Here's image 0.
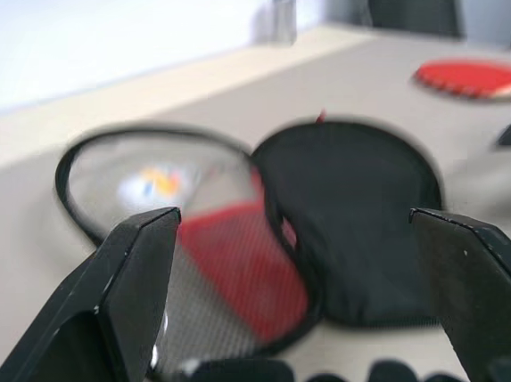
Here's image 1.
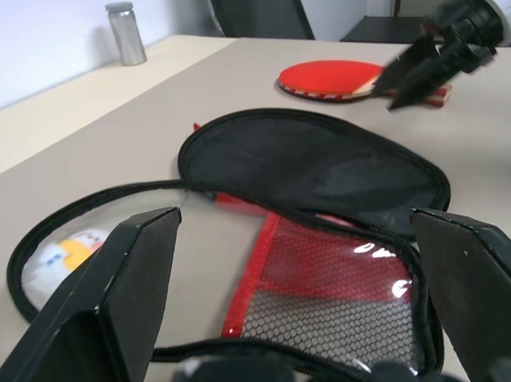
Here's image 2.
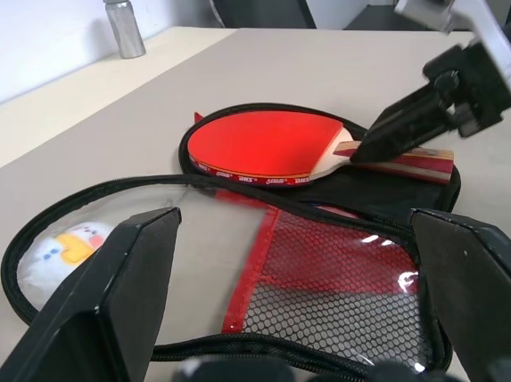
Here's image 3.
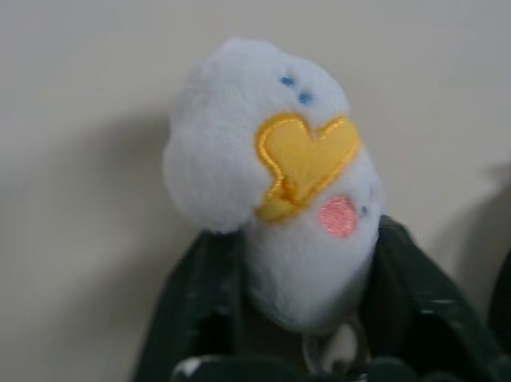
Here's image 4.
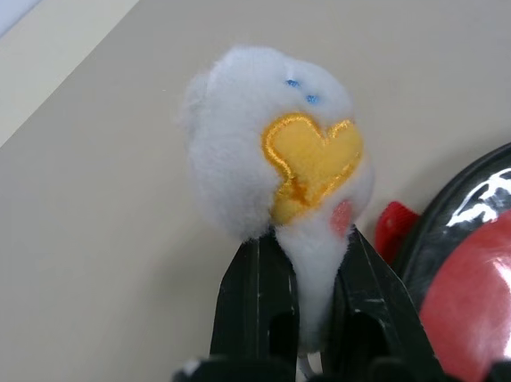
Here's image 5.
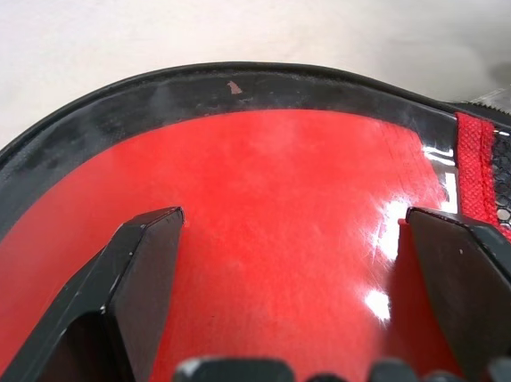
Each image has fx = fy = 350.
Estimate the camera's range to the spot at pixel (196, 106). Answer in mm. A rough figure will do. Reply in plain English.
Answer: Looks like 137 mm.
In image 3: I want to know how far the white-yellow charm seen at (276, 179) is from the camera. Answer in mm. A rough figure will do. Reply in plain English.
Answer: Estimated at 73 mm.
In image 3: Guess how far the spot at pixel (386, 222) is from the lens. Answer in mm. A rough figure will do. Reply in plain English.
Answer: That's 86 mm.
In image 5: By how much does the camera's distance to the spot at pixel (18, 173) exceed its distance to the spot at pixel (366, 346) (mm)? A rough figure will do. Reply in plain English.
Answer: 30 mm.
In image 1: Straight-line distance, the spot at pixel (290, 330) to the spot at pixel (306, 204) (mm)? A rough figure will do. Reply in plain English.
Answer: Best guess: 118 mm.
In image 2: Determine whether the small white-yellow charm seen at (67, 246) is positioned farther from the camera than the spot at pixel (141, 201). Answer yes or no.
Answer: no
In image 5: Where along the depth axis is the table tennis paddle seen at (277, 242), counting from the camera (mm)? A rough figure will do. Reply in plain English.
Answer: 105 mm.
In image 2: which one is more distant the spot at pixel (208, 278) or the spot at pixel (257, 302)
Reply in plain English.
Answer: The spot at pixel (208, 278), by depth.
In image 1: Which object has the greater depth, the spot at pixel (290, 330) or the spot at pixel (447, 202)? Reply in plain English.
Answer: I think the spot at pixel (447, 202).
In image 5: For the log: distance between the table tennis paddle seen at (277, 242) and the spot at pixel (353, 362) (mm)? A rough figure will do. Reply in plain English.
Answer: That's roughly 38 mm.
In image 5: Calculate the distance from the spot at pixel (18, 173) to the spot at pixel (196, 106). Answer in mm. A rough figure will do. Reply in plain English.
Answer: Close to 65 mm.
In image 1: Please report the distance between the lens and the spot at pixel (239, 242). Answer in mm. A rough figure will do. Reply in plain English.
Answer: I'd say 283 mm.
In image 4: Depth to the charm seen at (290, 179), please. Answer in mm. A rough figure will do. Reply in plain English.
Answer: It's roughly 70 mm from the lens.
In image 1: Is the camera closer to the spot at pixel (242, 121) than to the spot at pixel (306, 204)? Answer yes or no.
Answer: no
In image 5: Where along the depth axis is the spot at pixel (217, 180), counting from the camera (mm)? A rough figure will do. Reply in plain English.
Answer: Depth: 119 mm.
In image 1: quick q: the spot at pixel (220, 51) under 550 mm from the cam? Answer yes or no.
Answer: no
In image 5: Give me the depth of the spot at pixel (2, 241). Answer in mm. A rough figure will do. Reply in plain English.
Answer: Close to 109 mm.
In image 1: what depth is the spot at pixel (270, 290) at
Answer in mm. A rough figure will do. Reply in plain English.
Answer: It's about 223 mm away.
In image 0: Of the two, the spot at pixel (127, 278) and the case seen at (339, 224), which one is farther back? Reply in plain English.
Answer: That would be the case seen at (339, 224).
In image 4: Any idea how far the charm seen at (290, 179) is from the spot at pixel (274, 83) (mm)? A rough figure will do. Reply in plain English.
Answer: It comes to 21 mm.
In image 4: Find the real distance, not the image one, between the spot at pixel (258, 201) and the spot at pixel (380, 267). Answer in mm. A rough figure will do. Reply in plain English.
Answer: They're about 28 mm apart.
